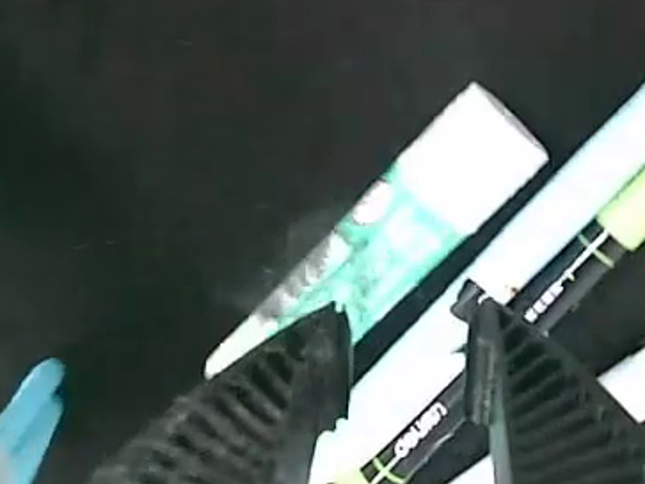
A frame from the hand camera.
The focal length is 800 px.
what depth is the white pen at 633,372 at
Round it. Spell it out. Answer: seventeen centimetres
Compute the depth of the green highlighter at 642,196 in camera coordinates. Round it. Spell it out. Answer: sixteen centimetres
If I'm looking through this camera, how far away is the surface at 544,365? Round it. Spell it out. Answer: eleven centimetres
